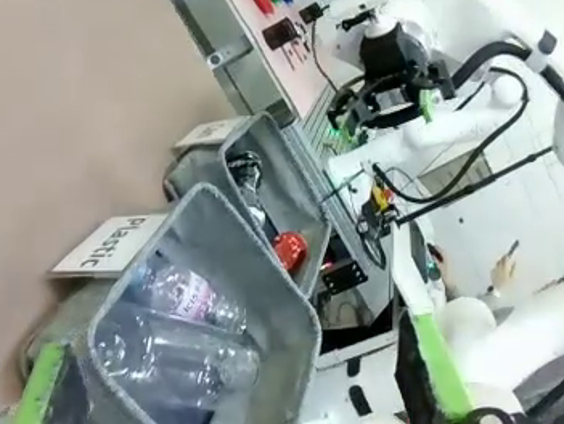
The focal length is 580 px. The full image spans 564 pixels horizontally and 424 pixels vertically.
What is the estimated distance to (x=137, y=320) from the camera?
0.50m

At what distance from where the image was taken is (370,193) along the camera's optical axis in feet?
7.01

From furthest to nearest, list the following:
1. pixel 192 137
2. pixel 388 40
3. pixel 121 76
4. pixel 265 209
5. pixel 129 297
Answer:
pixel 265 209 > pixel 192 137 > pixel 121 76 > pixel 388 40 > pixel 129 297

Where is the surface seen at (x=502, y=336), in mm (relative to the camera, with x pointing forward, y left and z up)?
(825, -334, -187)

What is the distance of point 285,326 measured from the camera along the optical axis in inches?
25.84

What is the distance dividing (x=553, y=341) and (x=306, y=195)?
1.507 ft

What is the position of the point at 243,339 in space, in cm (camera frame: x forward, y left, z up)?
(64.4, 4.2, -14.4)

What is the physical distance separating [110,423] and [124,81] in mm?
475

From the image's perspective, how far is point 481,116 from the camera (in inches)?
70.75

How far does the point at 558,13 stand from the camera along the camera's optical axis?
10.004ft

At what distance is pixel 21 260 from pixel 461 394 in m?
0.42

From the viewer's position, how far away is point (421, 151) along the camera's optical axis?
197.7 centimetres

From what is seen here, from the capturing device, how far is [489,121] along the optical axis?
5.918 feet

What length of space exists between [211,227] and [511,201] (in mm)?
3181

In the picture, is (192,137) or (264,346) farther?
(192,137)

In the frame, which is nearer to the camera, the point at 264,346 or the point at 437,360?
the point at 437,360

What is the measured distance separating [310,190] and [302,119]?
3.413ft

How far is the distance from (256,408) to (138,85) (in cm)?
43.8

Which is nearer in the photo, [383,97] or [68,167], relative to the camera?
[68,167]

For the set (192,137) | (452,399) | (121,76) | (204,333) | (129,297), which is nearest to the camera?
(452,399)

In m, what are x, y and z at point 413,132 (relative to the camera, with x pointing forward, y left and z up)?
(1.899, -0.441, 0.260)

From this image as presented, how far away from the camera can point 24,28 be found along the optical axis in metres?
0.57

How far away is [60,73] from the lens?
59.5 centimetres
